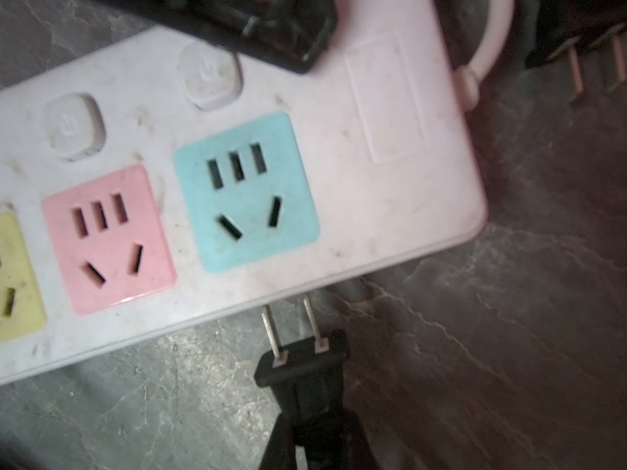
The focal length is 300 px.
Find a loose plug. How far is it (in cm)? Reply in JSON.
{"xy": [580, 23], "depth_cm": 8.8}
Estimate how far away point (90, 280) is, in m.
0.085
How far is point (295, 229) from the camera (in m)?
0.080
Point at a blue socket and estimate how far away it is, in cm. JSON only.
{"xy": [245, 189], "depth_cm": 8.0}
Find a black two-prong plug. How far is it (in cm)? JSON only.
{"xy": [301, 365], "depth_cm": 8.3}
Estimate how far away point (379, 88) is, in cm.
7.7
